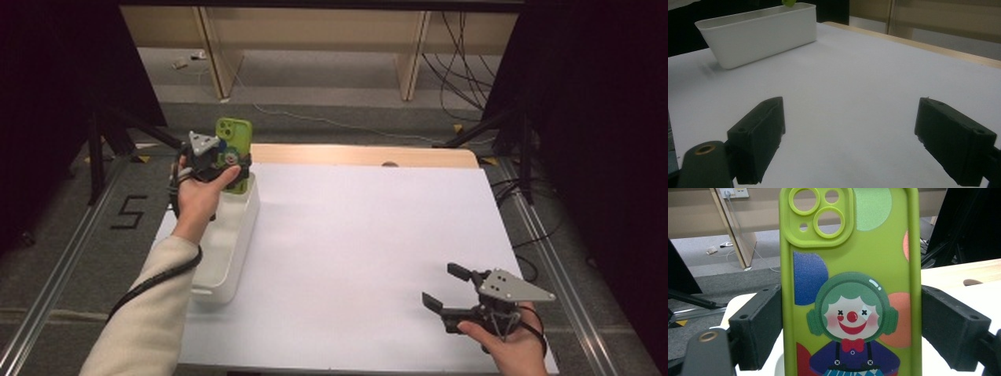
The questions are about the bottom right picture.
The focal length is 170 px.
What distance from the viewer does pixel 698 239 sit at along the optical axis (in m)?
1.977

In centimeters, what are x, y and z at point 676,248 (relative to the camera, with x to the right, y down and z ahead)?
(-171.7, -36.8, 184.6)

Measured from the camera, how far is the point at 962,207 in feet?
3.634

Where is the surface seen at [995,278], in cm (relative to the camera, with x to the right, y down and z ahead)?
(39.9, -1.0, 41.8)

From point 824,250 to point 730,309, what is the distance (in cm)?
33.5

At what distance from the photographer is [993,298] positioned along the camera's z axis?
0.350 meters

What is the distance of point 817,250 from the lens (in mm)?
89

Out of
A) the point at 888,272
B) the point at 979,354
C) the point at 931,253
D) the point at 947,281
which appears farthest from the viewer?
the point at 931,253

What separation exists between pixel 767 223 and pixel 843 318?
4.894 feet

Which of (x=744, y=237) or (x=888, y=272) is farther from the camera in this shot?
(x=744, y=237)

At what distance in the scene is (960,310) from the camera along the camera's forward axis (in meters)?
0.067

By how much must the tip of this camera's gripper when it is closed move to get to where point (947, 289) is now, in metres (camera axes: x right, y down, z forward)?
(0.238, 0.008, 0.259)

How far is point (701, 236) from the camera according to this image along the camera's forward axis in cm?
128.1

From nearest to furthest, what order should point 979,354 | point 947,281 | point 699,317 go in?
point 979,354 → point 947,281 → point 699,317

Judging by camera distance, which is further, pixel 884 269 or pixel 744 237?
pixel 744 237

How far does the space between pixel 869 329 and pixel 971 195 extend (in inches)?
54.32

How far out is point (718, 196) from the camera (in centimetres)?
117.5

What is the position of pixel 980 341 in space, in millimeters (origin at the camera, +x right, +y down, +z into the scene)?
(53, 21, 61)

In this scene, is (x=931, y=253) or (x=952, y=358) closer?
(x=952, y=358)

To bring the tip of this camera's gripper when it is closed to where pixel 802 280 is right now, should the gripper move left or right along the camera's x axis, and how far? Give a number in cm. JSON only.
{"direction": "left", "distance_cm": 2.7}

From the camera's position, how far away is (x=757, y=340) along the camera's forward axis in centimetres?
6.6

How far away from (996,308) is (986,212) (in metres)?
1.059

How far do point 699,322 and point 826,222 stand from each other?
1.220 meters

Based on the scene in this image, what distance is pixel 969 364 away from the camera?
65mm

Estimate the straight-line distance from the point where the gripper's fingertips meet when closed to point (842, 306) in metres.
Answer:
0.026

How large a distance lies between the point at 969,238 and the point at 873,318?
57.26 inches

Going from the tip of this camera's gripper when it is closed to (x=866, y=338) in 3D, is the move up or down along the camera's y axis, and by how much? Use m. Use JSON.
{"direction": "down", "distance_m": 0.022}
